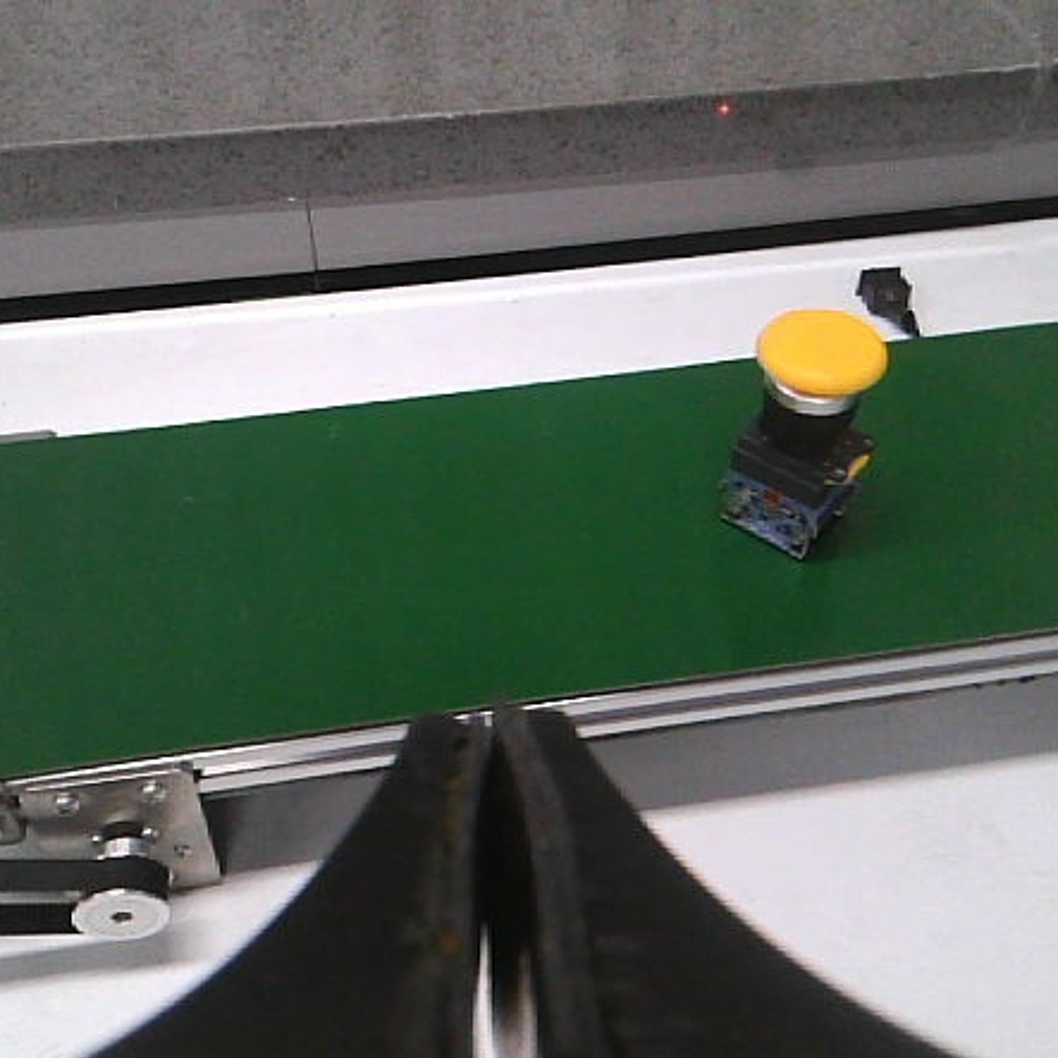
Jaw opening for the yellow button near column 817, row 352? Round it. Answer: It measures about 4 centimeters.
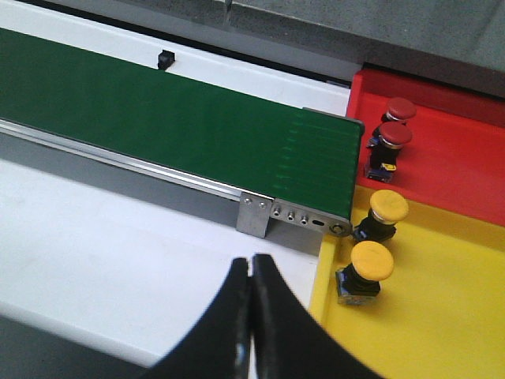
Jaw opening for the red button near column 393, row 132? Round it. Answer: It measures about 4 centimeters.
